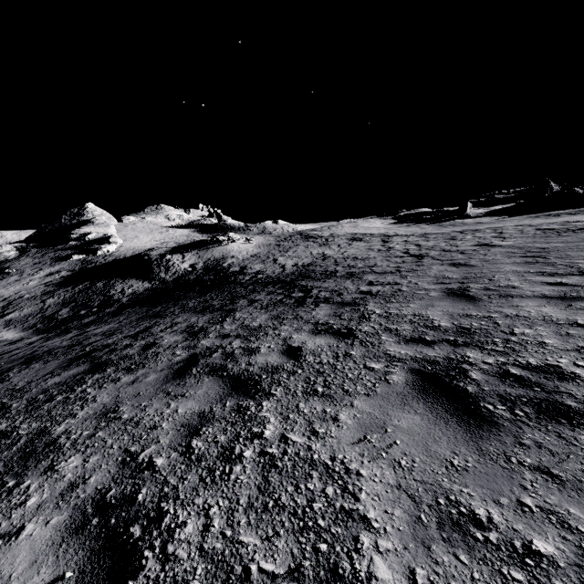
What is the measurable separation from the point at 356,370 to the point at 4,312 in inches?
1271

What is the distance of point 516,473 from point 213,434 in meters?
2.58

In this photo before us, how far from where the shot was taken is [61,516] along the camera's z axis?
233cm

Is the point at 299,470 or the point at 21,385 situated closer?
the point at 299,470

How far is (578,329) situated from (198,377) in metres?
5.42

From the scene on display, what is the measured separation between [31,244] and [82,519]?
73652 millimetres

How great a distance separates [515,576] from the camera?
4.79ft

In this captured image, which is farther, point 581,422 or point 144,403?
point 144,403

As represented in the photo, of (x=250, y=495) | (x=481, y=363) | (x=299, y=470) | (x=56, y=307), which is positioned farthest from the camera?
(x=56, y=307)

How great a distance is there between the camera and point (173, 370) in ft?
16.8

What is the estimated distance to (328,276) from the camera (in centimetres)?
1271

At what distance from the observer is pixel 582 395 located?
8.74ft

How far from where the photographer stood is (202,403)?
3717 mm

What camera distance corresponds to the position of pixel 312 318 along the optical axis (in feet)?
22.1

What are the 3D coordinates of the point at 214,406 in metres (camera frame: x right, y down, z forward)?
(-0.95, 1.41, 3.60)

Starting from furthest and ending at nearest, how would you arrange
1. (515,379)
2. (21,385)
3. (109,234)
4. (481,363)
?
(109,234) > (21,385) > (481,363) > (515,379)

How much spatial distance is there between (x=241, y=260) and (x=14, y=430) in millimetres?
25715

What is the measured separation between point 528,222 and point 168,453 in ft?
109

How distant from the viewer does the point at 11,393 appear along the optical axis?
18.6ft

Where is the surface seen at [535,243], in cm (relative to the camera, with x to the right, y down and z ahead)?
(1005, -202, 1207)

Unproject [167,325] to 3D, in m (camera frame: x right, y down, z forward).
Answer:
(-3.99, 1.07, 9.36)

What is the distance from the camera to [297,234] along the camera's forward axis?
43.8 meters
